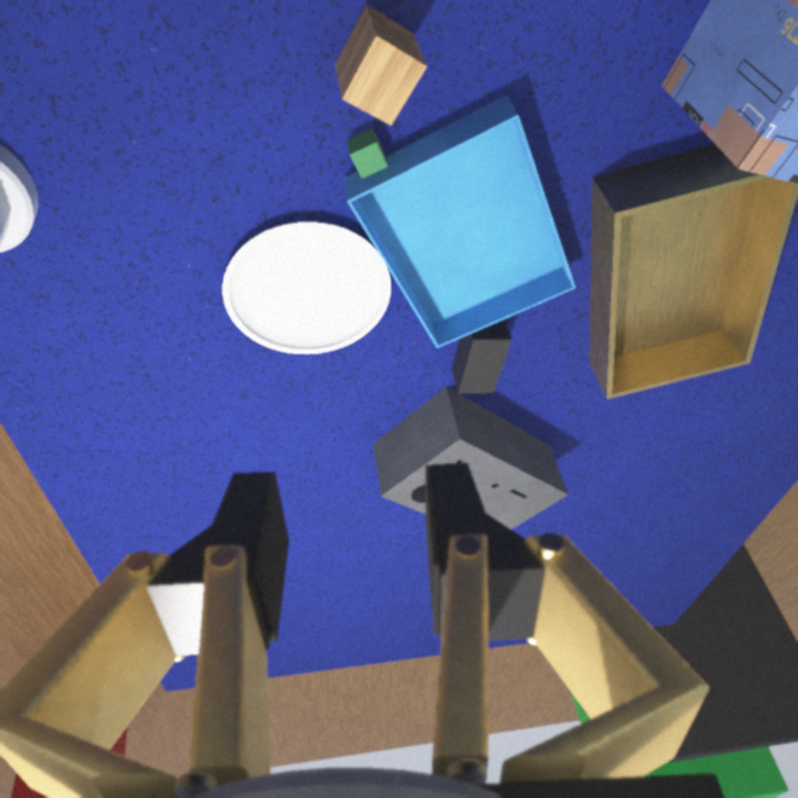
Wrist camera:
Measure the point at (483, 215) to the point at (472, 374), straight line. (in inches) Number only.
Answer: 6
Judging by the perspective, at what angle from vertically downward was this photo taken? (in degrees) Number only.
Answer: 49
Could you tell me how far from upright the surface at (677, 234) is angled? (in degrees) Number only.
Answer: 90
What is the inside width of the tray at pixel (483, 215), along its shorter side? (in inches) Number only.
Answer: 5
